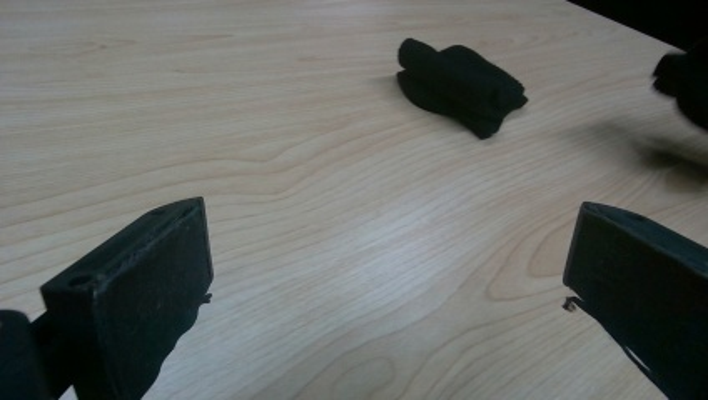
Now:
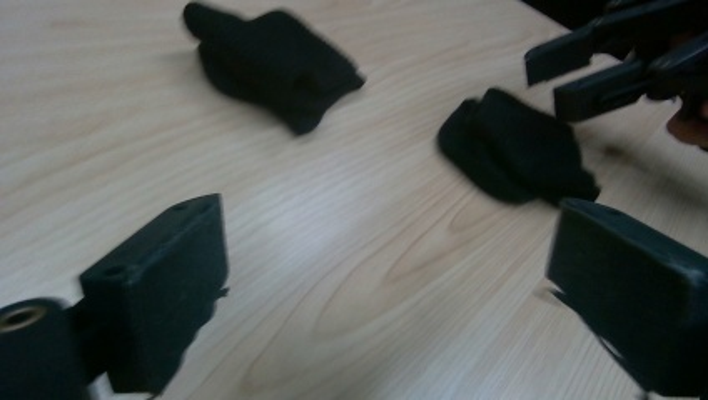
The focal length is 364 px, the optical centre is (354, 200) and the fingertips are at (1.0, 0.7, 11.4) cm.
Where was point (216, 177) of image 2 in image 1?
[430, 162]
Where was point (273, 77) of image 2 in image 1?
[471, 90]
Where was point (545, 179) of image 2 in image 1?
out of view
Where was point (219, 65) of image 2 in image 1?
[420, 84]
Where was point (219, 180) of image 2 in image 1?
[433, 164]
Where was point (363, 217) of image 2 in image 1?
[548, 199]
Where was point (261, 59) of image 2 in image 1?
[462, 77]
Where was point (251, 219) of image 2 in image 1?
[462, 192]
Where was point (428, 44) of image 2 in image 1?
[571, 74]
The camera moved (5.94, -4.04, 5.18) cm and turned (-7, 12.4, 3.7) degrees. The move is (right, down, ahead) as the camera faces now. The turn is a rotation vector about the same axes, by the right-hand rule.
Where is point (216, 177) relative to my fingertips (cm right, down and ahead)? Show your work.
In image 1: (430, 162)
Lens distortion: small
Corrected for the turn = (430, 162) rotated by (7, -12.4, -3.7) degrees = (347, 115)
Parallax in x = 347 - 216 = 131 px
Pixels from centre = 347 - 354 = -7 px
Depth = (focal length × move right - pixels from centre × move ahead) / parallax = (364 × 5.94 - (-7) × 5.18) / 131 = (2162.16 - (-36.26)) / 131 = 2198.42 / 131 = 16.8 cm
Right of the camera = (x - centre x) × depth / focal length = (216 - 354) × 16.8 / 364 = -6.4 cm
Down from the camera = (y - centre y) × depth / focal length = (177 - 200) × 16.8 / 364 = -1.1 cm
Offset = (right, down, depth) - fingertips = (-6.4, -1.1, 16.8) - (1.0, 0.7, 11.4) = (-7.4, -1.8, 5.4) cm
Would the fingertips close on that exact spot? no
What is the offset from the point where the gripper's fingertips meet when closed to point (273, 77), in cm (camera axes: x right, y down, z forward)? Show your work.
In image 1: (471, 90)
Lens distortion: small
Corrected for the turn = (471, 90) rotated by (7, -12.4, -3.7) degrees = (383, 40)
Parallax in x = 383 - 273 = 110 px
Pixels from centre = 383 - 354 = 29 px
Depth = (focal length × move right - pixels from centre × move ahead) / parallax = (364 × 5.94 - 29 × 5.18) / 110 = (2162.16 - 150.22) / 110 = 2011.94 / 110 = 18.3 cm
Right of the camera = (x - centre x) × depth / focal length = (273 - 354) × 18.3 / 364 = -4.1 cm
Down from the camera = (y - centre y) × depth / focal length = (77 - 200) × 18.3 / 364 = -6.2 cm
Offset = (right, down, depth) - fingertips = (-4.1, -6.2, 18.3) - (1.0, 0.7, 11.4) = (-5.1, -6.9, 6.9) cm
Would the fingertips close on that exact spot? no
